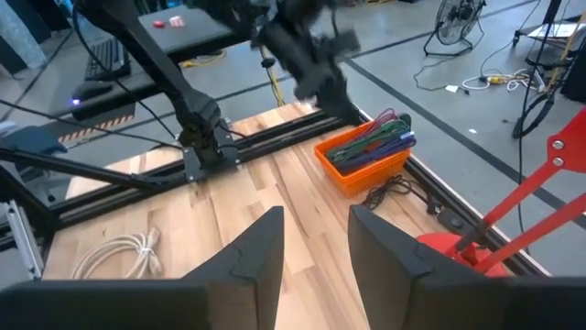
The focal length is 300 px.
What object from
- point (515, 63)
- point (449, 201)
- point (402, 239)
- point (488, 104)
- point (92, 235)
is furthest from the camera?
point (515, 63)

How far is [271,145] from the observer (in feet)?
2.31

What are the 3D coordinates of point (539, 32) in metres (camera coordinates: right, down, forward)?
(2.101, -1.131, 2.484)

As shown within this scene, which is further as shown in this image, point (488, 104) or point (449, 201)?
point (488, 104)

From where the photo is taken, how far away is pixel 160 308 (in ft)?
0.12

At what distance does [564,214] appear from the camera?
0.766ft

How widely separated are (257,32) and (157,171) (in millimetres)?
422

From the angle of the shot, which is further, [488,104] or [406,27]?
[406,27]

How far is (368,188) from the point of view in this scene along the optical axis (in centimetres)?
56.6

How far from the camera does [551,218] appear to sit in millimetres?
245

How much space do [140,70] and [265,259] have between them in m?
1.17

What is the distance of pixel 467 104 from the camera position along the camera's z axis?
2.15 m

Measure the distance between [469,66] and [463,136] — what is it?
3.263 feet

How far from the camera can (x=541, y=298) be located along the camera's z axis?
3.6 centimetres

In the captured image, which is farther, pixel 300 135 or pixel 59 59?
pixel 59 59

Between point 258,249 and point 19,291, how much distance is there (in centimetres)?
4.3

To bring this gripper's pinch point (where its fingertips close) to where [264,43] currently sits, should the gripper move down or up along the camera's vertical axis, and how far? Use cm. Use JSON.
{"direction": "up", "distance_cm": 20.3}

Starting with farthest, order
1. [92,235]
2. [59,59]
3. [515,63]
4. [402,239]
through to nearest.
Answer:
[59,59], [515,63], [92,235], [402,239]

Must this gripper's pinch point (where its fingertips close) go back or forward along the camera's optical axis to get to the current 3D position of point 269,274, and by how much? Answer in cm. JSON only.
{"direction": "back", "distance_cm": 4.2}

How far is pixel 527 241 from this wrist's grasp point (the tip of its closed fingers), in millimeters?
270

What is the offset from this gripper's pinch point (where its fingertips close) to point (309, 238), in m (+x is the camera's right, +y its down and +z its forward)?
(0.022, 0.106, 0.409)

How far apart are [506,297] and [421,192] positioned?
21.89 inches

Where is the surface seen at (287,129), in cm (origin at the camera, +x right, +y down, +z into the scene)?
(-0.6, -9.3, 74.4)

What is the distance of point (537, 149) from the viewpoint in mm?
1719

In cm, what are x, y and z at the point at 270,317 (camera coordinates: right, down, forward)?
(-0.5, 3.8, 7.4)

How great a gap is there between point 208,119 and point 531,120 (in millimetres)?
2103

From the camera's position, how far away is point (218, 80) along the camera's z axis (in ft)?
10.12
